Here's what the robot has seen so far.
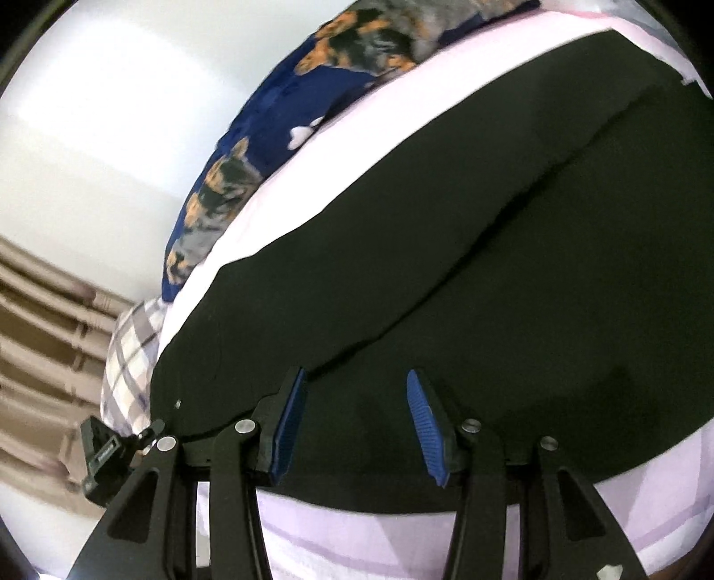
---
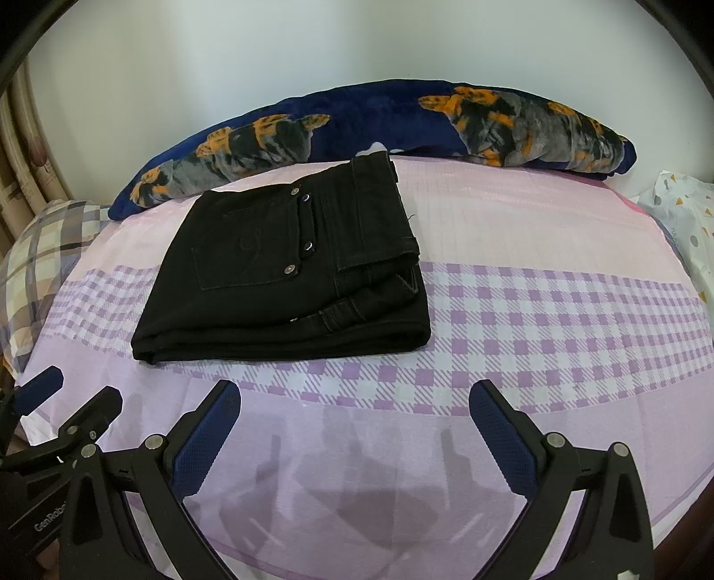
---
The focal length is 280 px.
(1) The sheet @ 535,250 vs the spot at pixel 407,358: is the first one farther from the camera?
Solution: Yes.
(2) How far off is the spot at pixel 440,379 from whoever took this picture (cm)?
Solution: Approx. 17.6 cm.
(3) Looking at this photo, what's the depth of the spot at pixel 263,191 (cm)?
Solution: Approx. 29.2 cm.
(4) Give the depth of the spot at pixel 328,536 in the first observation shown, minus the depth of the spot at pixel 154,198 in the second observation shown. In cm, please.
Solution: -28.1 cm.
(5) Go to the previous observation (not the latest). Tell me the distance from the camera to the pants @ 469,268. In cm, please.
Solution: Approx. 13.6 cm.
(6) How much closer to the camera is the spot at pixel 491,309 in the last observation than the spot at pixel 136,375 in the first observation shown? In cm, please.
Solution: 38.2 cm.
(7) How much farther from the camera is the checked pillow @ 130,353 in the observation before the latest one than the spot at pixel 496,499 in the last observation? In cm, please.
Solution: 50.9 cm.
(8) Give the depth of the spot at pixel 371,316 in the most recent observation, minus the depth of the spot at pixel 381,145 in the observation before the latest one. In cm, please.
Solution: -6.0 cm.
